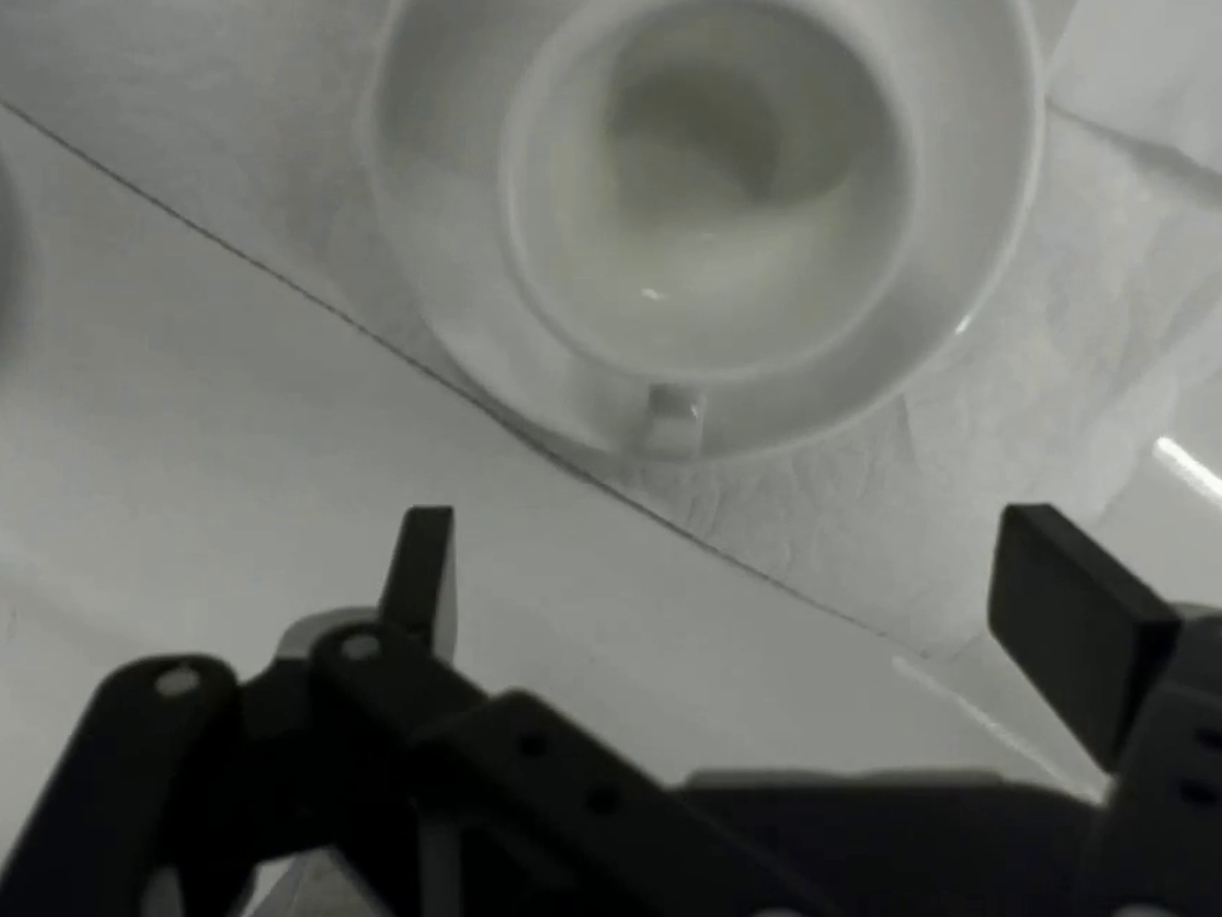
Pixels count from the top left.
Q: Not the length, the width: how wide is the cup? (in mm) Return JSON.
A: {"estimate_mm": 76}
